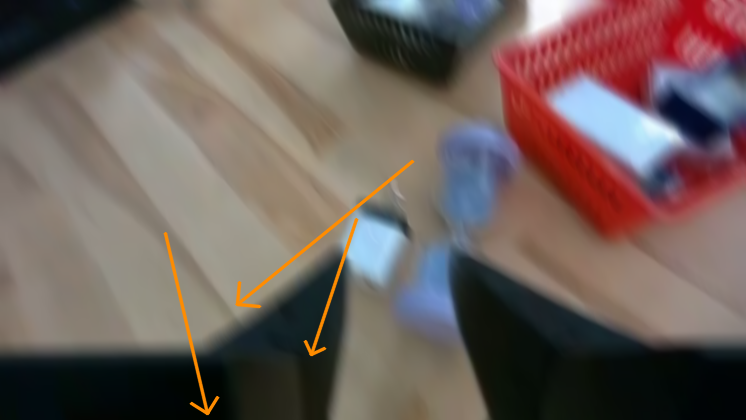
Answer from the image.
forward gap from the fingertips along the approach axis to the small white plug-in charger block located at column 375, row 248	69 mm
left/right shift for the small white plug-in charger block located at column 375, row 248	8 mm to the left
